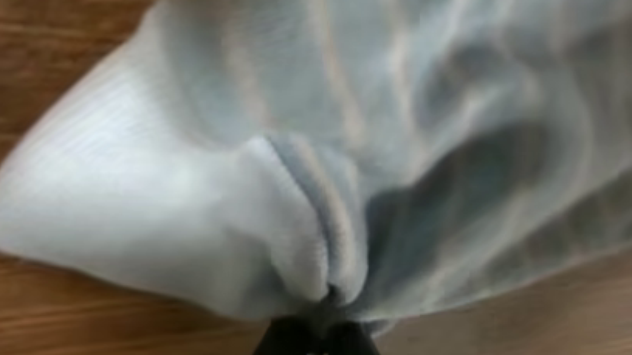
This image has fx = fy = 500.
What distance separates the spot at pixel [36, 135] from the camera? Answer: 6.2 cm
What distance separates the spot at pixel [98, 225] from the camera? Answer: 7.1 cm
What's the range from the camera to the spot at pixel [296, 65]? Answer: 6.3 cm
